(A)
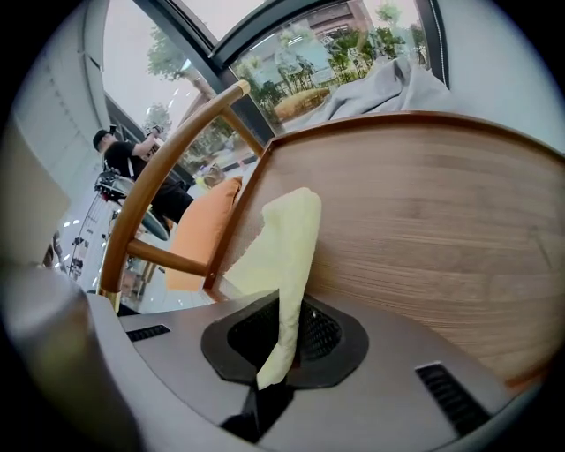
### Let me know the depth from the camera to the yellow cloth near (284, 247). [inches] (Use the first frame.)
Its depth is about 3.7 inches.

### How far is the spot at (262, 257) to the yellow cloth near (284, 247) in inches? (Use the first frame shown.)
Around 2.0 inches.

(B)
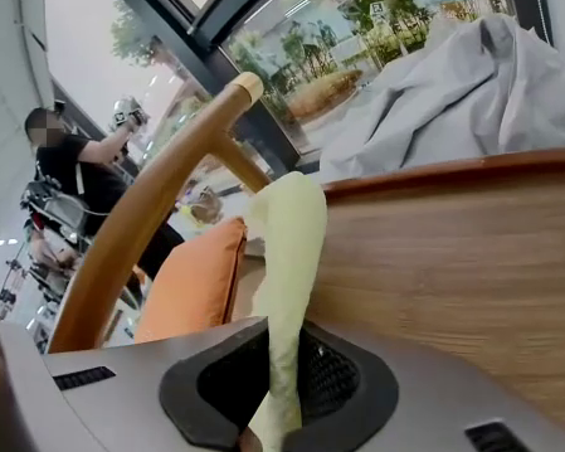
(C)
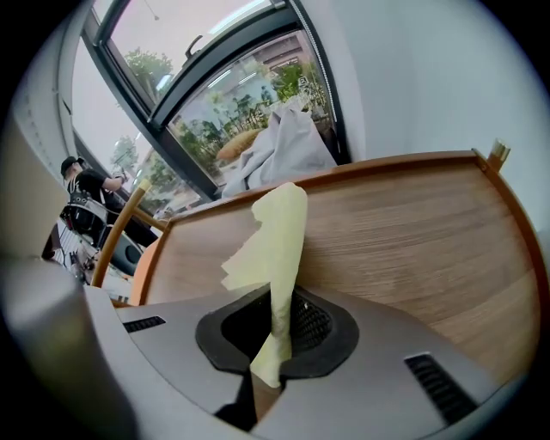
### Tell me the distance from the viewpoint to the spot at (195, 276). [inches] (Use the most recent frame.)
6.4 inches, roughly.

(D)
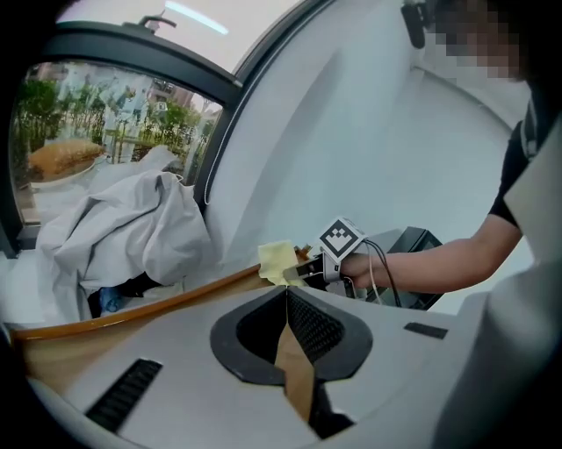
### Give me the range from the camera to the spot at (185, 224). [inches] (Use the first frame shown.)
It's about 20.4 inches away.

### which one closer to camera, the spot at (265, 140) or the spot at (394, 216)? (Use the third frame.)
The spot at (394, 216) is in front.

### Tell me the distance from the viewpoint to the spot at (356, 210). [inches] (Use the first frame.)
Its depth is about 4.5 inches.

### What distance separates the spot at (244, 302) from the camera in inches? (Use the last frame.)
Looks like 3.0 inches.

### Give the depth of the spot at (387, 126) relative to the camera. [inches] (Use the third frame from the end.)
14.3 inches.

